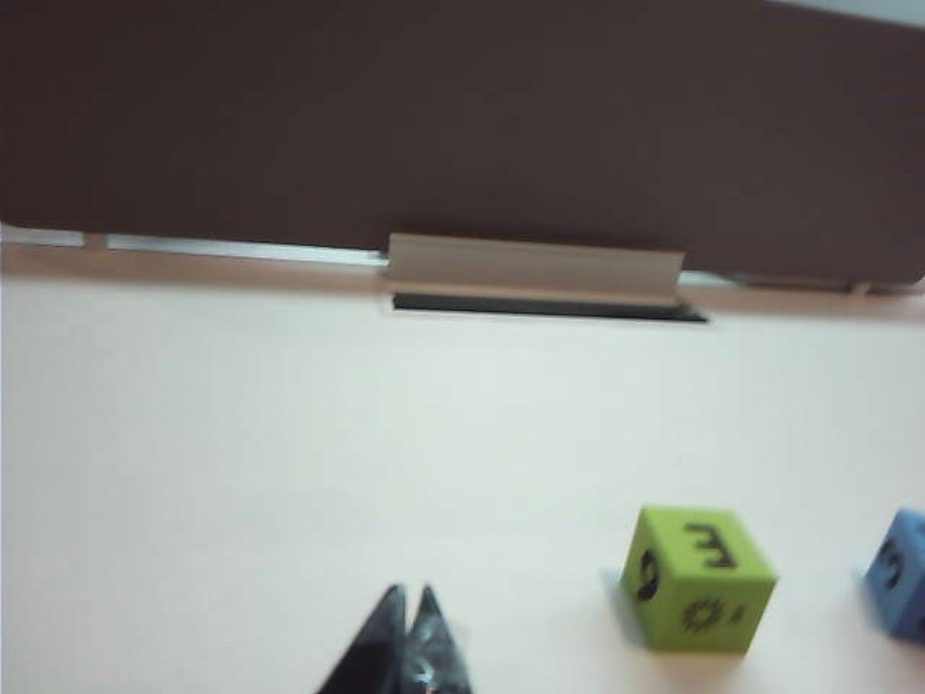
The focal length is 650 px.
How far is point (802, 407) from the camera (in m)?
0.599
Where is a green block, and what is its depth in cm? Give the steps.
Position in the image: (698, 581)
Edges: (623, 576), (773, 584)
Apparent span = √((773 − 623)² + (584 − 576)²) = 150 px
Physical span ≈ 7.5 cm
Depth = focal length × physical span ÷ apparent span = 650 × 7.5 ÷ 150 = 32.5 cm
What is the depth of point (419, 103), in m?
0.717
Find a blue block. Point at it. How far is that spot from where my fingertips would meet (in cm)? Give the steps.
Where the fingertips would meet: at (410, 611), depth ≈ 9.5 cm
Blue block: at (898, 570), depth ≈ 36.0 cm
Forward = object depth − fingertip depth = 36.0 − 9.5 = 26.5 cm
Right of the fingertips ≈ 24.1 cm
Down from the fingertips ≈ 8.4 cm
Total distance = √(forward² + right² + down²) = √(26.5² + 24.1² + 8.4²) = 36.8 cm
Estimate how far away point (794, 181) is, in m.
0.836
